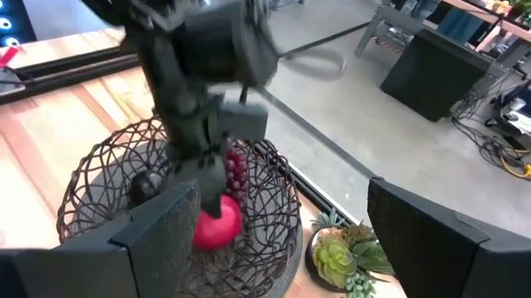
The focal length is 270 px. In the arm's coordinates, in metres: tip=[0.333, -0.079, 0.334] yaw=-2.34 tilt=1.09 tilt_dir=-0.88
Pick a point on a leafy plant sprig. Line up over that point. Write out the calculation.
Leafy plant sprig: at (337, 257)
Where the gripper would land: below the picture
Offset right in the picture ≈ 0.151 m
Offset up in the picture ≈ 0.078 m
Picture right, in the arm's axes = (cos(yaw), sin(yaw)) = (cos(-2.34), sin(-2.34)) = (-0.696, -0.718)
Picture up, in the arm's axes = (-sin(yaw), cos(yaw)) = (0.718, -0.696)
Move = offset right × picture right + offset up × picture up = 0.151 × (-0.696, -0.718) + 0.078 × (0.718, -0.696) = (-0.049, -0.163) m
New position = tip + move = (0.333, -0.079) + (-0.049, -0.163) = (0.284, -0.242) m
Distance to move = √((-0.049)² + (-0.163)²) = 0.170 m
Lined up before the move (within 0.02 m)? 0.170 ≥ 0.02, so no
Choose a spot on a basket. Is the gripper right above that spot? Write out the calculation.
Basket: at (108, 179)
Where the gripper would land: below the picture
Offset right in the picture ≈ -0.214 m
Offset up in the picture ≈ 0.202 m
Picture right, in the arm's axes = (cos(yaw), sin(yaw)) = (cos(-2.34), sin(-2.34)) = (-0.696, -0.718)
Picture up, in the arm's axes = (-sin(yaw), cos(yaw)) = (0.718, -0.696)
Move = offset right × picture right + offset up × picture up = -0.214 × (-0.696, -0.718) + 0.202 × (0.718, -0.696) = (0.294, 0.013) m
New position = tip + move = (0.333, -0.079) + (0.294, 0.013) = (0.627, -0.066) m
Distance to move = √(0.294² + 0.013²) = 0.294 m
Lined up (within 0.02 m)? 0.294 ≥ 0.02, so no
